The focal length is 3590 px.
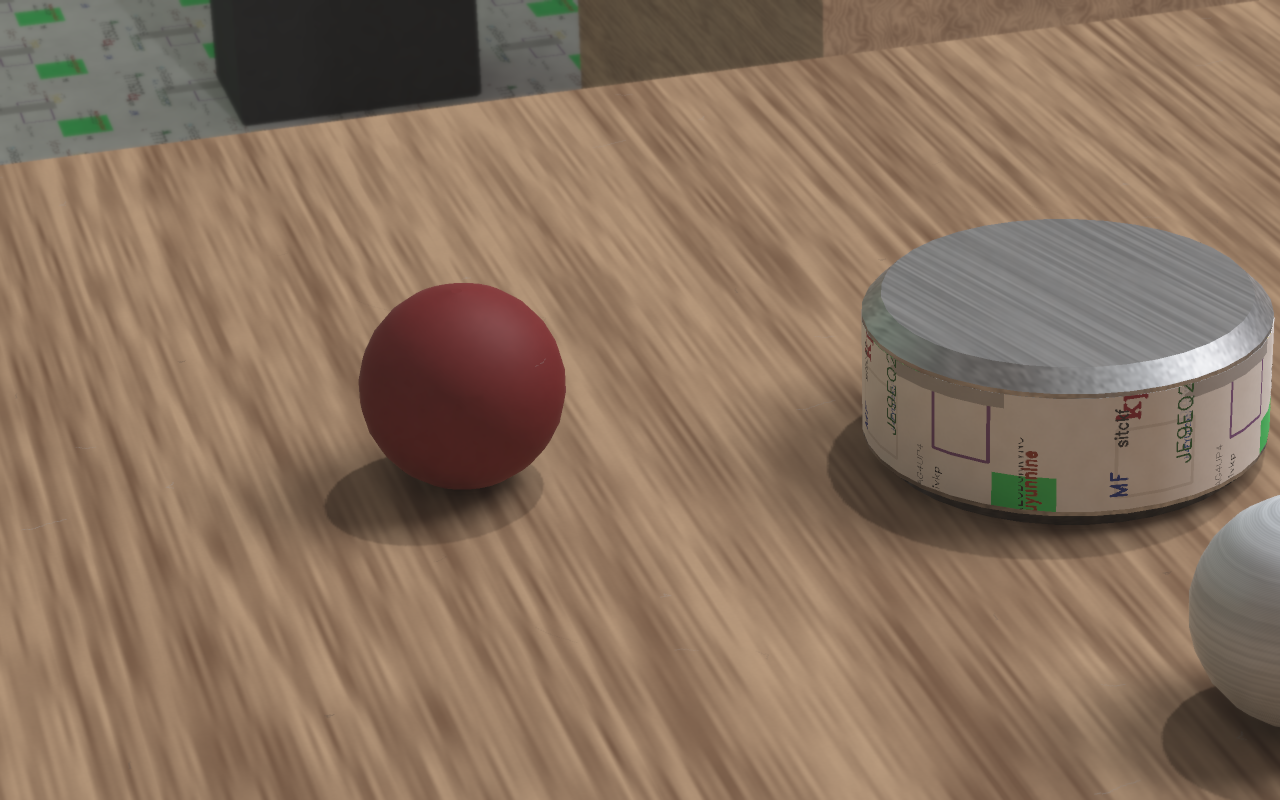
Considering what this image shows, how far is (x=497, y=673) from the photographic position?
678 millimetres

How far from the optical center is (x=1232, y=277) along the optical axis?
2.451 feet

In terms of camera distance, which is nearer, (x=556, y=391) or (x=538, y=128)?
(x=556, y=391)

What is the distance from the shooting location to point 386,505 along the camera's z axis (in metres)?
0.743

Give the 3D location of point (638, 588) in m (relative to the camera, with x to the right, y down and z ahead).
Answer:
(0.000, 0.037, 0.706)

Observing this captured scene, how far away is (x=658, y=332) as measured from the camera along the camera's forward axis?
817 millimetres

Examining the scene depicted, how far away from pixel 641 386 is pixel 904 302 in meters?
0.076

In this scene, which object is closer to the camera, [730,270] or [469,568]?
[469,568]

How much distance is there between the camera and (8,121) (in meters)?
3.516

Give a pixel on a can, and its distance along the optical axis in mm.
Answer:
(1066, 370), 709 mm

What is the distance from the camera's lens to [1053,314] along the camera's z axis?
733 millimetres

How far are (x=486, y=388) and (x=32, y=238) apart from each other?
0.201 meters

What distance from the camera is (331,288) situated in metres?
0.847

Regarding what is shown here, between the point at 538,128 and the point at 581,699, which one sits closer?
the point at 581,699

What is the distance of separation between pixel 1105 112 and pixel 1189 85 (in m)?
0.030

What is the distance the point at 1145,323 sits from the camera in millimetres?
727

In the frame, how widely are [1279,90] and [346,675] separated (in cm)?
37.2

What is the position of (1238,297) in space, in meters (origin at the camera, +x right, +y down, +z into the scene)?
(0.123, -0.021, 0.738)
